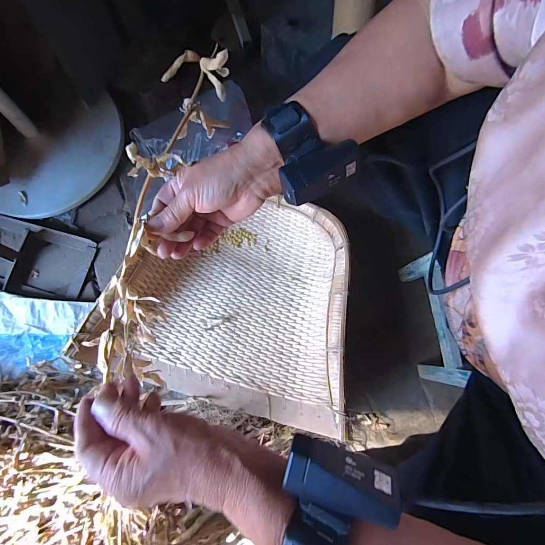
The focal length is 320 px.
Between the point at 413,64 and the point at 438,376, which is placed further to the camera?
the point at 438,376

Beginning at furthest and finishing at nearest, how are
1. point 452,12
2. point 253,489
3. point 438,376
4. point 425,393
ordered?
1. point 425,393
2. point 438,376
3. point 452,12
4. point 253,489

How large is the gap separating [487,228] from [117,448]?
0.313 metres

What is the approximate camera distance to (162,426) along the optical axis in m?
0.217

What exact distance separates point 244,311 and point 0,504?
505mm

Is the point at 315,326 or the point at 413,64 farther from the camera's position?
the point at 315,326

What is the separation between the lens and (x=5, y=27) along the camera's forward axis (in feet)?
2.104

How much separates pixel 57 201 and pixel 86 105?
0.774ft

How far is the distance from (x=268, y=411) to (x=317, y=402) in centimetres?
9.0

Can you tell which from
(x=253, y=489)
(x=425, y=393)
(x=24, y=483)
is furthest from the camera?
(x=425, y=393)

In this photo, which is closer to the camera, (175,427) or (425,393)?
(175,427)

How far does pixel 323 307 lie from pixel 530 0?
471 millimetres

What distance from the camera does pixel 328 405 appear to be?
514 millimetres

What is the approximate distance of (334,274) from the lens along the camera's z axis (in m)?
0.595

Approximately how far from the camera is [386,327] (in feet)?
2.348

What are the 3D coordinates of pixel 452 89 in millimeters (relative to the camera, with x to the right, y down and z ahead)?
(164, -167, 304)

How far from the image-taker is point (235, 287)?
672 mm

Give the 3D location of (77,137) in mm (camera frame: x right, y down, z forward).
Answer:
(-483, -333, 759)

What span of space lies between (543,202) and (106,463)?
32.6 cm

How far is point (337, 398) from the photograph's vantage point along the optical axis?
1.639 ft

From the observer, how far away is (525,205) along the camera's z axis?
0.686ft

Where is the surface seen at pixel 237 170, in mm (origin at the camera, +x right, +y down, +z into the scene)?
(-32, -90, 281)

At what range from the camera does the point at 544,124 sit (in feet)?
0.677
